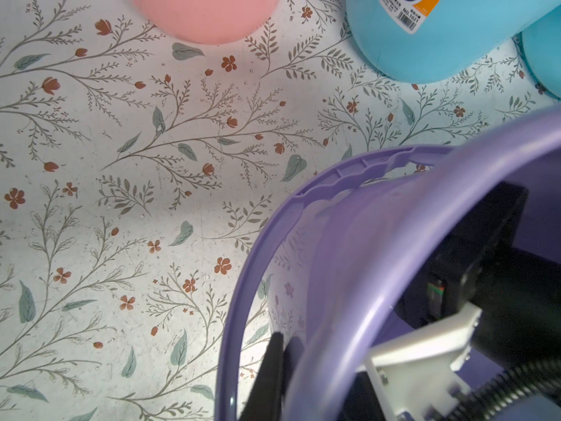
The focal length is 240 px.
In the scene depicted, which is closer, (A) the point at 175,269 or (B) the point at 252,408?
(B) the point at 252,408

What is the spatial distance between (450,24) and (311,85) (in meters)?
0.13

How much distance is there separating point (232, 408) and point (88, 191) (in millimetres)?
229

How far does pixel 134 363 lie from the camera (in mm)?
229

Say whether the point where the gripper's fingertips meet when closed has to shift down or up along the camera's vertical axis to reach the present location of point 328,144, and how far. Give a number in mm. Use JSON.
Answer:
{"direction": "up", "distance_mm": 119}

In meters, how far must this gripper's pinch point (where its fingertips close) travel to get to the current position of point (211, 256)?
0.16

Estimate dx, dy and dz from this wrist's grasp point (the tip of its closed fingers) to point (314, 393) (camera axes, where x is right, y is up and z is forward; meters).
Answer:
(0.004, 0.010, -0.040)

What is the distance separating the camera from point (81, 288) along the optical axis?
0.751ft

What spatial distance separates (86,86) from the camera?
24.1 cm

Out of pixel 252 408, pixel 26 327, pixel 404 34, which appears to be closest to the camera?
pixel 252 408

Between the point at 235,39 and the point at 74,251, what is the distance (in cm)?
25.6

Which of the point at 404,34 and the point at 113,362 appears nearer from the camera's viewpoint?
the point at 404,34

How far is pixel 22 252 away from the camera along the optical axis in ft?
0.74

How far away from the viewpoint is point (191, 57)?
0.25 metres

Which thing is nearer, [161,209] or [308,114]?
[161,209]

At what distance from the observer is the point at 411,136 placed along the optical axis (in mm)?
269

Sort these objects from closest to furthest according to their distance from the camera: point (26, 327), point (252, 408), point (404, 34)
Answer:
1. point (252, 408)
2. point (404, 34)
3. point (26, 327)

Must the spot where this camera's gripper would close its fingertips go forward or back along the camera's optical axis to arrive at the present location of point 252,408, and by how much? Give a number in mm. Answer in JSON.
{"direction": "back", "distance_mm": 32}

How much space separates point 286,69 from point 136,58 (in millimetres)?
154

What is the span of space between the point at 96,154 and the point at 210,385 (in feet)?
0.78

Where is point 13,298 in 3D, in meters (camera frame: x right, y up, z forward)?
(-0.241, -0.075, 0.223)

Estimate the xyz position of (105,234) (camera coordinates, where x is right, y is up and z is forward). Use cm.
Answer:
(-16.8, -2.2, 23.4)

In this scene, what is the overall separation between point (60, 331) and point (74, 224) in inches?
3.62

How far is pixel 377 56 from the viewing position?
24.3cm

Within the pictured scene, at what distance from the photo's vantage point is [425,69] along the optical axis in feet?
0.76

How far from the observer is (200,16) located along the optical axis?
0.24m

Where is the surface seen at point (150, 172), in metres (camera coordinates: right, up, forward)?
(-0.129, 0.036, 0.241)
